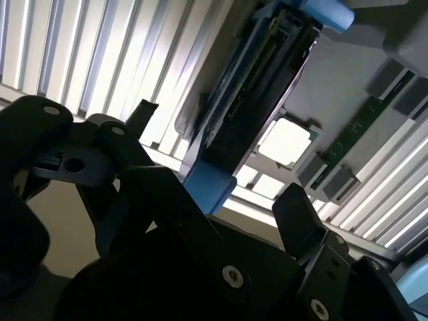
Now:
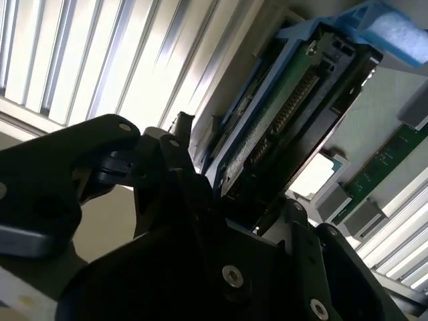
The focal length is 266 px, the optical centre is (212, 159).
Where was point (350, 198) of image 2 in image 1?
[326, 165]
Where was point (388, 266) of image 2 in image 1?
[363, 228]
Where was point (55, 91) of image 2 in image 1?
[50, 76]
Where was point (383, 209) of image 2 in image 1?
[357, 175]
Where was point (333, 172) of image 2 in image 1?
[310, 141]
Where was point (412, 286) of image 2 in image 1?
[385, 245]
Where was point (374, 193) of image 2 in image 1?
[348, 160]
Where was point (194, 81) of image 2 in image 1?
[180, 62]
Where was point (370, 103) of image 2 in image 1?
[340, 77]
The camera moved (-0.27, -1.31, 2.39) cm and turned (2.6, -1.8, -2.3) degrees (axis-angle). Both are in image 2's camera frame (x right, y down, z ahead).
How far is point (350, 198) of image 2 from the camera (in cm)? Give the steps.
Match in image 1: (326, 165)
Lens distortion: small
Without the rotation = (326, 165) rotated by (-2.6, 1.8, 2.3) degrees = (336, 182)
Parallax in y = 182 − 198 = -16 px
Pixels from centre = 182 − 159 = 23 px
Depth = (focal length × move down − pixels from centre × move ahead) ÷ parallax = (266 × (-1.31) − 23 × 2.39) ÷ (-16) = (-348.46 − 54.97) ÷ (-16) = -403.43 ÷ (-16) = 25.2 cm
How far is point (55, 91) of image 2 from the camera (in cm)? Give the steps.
Match in image 1: (50, 76)
Lens distortion: small
Without the rotation = (50, 76) rotated by (-2.6, 1.8, 2.3) degrees = (66, 84)
Parallax in x = 66 − 55 = 11 px
Pixels from centre = 66 − 212 = -146 px
Depth = (focal length × move right − pixels from centre × move ahead) ÷ parallax = (266 × (-0.27) − (-146) × 2.39) ÷ 11 = (-71.82 − (-348.94)) ÷ 11 = 277.12 ÷ 11 = 25.2 cm
